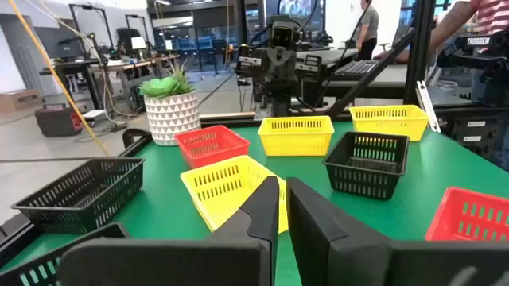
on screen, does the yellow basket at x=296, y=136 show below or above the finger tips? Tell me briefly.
In the photo, the yellow basket at x=296, y=136 is above the finger tips.
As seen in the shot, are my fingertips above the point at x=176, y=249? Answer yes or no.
Yes.
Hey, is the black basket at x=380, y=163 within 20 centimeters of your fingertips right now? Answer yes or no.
no
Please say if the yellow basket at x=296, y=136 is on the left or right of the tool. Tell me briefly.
Right, that's it.
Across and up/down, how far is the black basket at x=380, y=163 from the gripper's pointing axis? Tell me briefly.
Shift 22.3 centimeters right and 14.2 centimeters down.
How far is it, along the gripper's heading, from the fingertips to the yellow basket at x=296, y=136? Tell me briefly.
It's 40.9 centimeters.
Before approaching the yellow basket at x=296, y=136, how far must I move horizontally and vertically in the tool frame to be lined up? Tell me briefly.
It's 7.0 centimeters right and 10.8 centimeters down.
